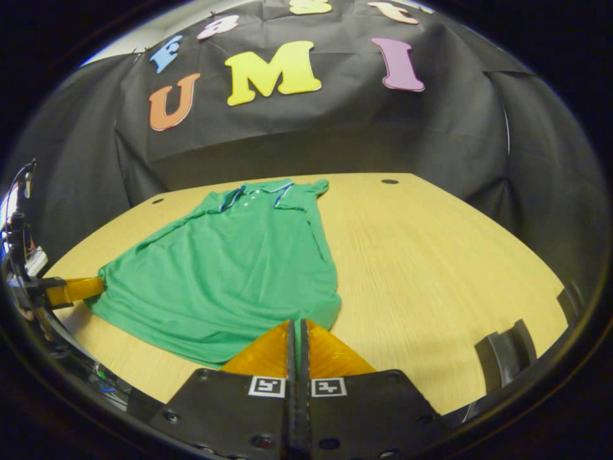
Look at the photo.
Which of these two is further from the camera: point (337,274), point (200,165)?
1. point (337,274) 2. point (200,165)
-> 2.
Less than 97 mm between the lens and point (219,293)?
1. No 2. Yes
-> 1.
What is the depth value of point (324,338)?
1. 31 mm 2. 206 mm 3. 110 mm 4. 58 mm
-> 3.
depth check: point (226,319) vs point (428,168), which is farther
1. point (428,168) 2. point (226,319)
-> 1.
